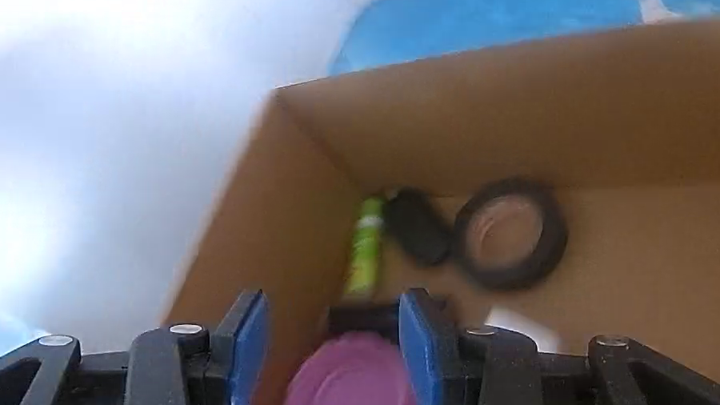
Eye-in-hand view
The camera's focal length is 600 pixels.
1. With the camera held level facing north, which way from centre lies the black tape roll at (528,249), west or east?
east
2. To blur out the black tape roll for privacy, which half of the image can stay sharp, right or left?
left
